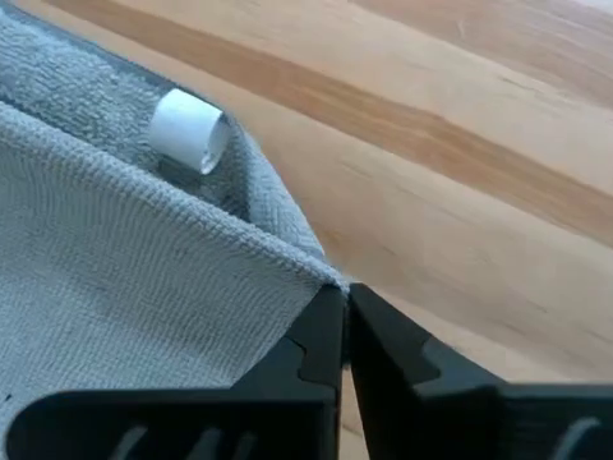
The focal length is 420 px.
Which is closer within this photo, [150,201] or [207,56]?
[150,201]

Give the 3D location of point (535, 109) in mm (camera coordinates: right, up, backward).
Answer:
(80, 42, -143)

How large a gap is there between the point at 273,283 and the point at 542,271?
91 mm

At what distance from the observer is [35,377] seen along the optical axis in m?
0.14

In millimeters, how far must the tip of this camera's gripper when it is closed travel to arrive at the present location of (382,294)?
34

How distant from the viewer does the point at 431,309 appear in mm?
139

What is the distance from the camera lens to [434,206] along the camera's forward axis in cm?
14.2

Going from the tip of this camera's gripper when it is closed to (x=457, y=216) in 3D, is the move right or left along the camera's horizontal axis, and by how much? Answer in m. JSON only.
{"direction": "right", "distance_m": 0.040}

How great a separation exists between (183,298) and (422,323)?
79 mm

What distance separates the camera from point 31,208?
134 mm

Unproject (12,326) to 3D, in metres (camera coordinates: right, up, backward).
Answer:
(-0.100, -0.033, -0.140)

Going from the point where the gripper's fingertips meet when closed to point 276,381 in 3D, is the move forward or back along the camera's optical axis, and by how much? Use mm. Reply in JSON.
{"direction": "back", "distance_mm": 50}

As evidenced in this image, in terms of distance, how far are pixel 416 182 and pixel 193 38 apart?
0.312 ft

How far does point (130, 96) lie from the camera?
0.458 feet

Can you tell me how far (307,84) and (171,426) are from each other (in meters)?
0.13

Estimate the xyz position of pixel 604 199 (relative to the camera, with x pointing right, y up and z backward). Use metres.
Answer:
(0.102, 0.010, -0.140)

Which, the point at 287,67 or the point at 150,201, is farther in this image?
the point at 287,67

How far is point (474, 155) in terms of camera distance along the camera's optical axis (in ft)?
0.47

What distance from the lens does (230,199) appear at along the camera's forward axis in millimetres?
137

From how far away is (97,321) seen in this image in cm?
13.8

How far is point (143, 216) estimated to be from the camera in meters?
0.12

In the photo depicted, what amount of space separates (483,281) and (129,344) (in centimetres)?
12.0

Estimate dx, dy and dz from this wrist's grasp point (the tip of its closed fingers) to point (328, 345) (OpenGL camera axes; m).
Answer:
(-0.008, -0.001, 0.039)

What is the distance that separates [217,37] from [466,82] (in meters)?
0.09
